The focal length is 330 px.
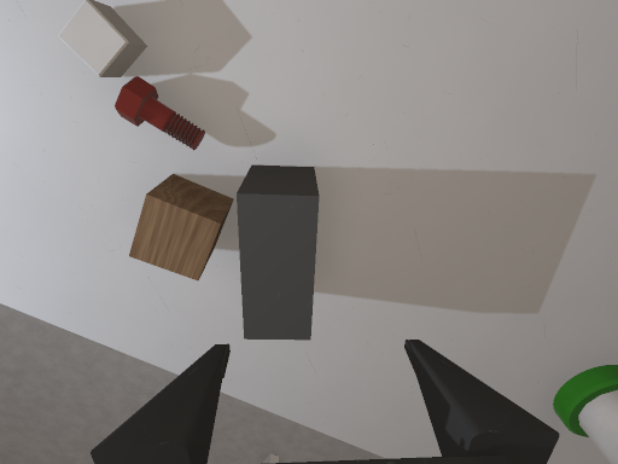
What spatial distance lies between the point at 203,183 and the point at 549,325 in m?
0.343

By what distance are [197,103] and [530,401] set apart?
0.443 metres

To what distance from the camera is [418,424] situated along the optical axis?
375mm

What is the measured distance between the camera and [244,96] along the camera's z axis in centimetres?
22.5

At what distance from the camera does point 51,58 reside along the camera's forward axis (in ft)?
0.696

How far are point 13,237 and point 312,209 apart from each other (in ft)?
0.815

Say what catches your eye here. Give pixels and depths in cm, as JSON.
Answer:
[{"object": "bolt", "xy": [149, 109], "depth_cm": 20.8}, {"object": "cube", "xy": [101, 39], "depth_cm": 18.5}, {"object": "block", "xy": [278, 250], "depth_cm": 20.1}]

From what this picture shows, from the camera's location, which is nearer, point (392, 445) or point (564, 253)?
point (564, 253)

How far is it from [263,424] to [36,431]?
1.189 metres

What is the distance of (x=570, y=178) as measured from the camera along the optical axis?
0.256 metres

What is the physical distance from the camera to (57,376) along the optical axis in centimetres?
157.9

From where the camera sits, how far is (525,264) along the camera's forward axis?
0.288 m

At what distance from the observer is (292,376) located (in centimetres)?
33.7

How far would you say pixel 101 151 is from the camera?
23.8 cm

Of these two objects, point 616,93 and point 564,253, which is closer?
point 616,93

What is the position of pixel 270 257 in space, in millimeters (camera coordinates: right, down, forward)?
(-23, 16, 203)

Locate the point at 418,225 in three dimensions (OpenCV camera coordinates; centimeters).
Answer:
(8.9, -0.5, 26.9)

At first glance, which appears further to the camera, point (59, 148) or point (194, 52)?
point (59, 148)
